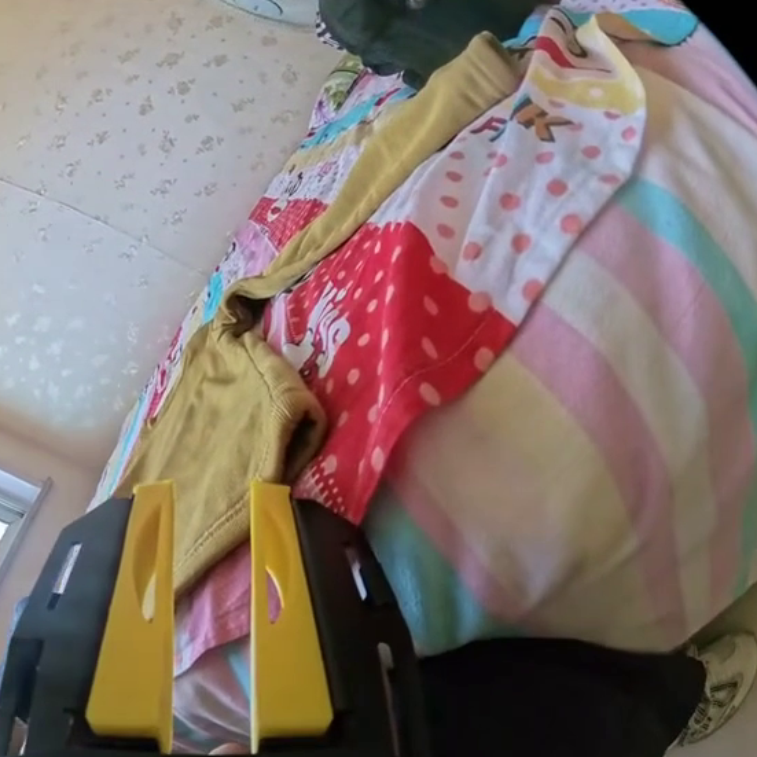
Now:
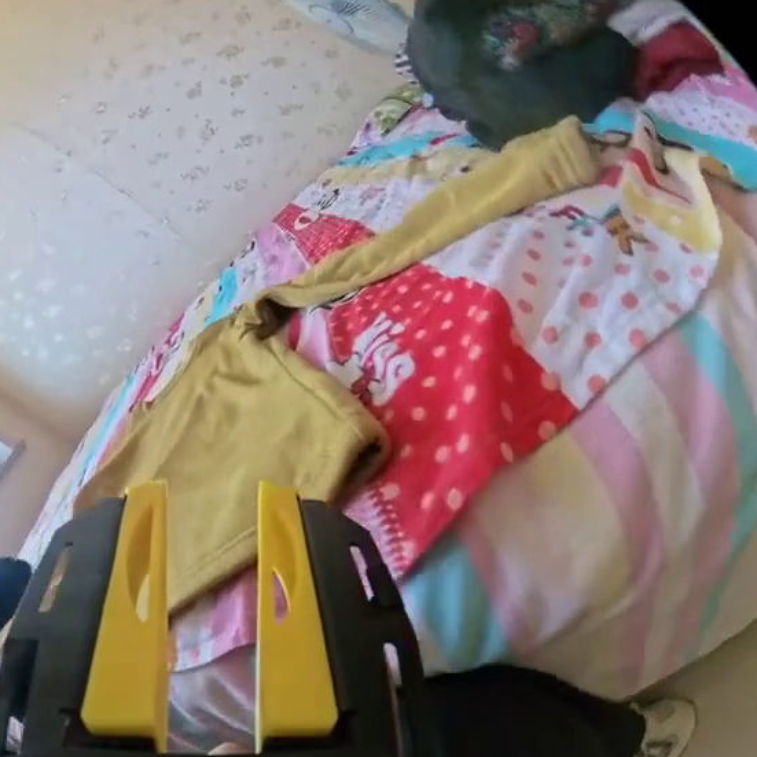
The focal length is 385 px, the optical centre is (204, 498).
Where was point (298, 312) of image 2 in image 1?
[269, 302]
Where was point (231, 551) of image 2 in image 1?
[197, 553]
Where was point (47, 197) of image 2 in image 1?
[27, 239]
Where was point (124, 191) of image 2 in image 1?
[99, 219]
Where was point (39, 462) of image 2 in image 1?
[67, 495]
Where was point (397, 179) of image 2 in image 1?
[348, 148]
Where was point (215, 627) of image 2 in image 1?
[191, 631]
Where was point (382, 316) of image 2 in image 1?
[329, 286]
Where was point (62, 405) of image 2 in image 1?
[82, 438]
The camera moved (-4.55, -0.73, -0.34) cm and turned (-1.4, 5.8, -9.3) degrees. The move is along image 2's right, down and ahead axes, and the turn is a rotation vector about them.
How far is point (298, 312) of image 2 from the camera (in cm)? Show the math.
Match in image 1: (269, 302)
Lens distortion: too large to triangulate
Depth ~ 46.8 cm
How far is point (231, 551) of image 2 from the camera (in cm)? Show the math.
Match in image 1: (197, 553)
Lens distortion: small
Without the rotation = (197, 553) rotated by (1.4, -5.8, 9.3) degrees = (150, 539)
Shift in x = 150 - 231 = -81 px
Pixels from centre = 150 - 204 = -54 px
Depth = (focal length * move right - pixels from centre * move ahead) / shift = (385 * (-4.55) - (-54) * (-0.34)) / (-81) = (-1751.75 - 18.36) / (-81) = -1770.11 / (-81) = 21.9 cm
